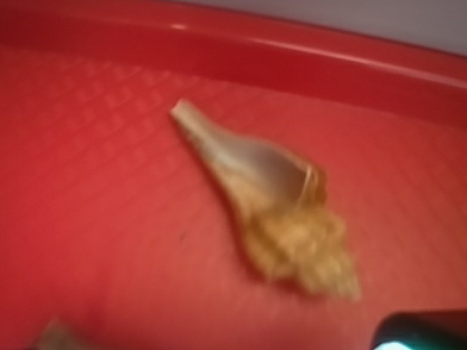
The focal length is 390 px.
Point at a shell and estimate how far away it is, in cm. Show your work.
Location: (273, 205)
Edges: (233, 218), (321, 171)
Apparent size = sqrt((321 - 233)^2 + (218 - 171)^2) = 100 px
Real size ≈ 2.9 cm
Depth = focal length * real size / apparent size = 390 * 2.9 / 100 = 11.3 cm
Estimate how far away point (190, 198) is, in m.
0.136
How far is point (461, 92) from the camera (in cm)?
13.6
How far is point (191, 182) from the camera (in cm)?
13.7
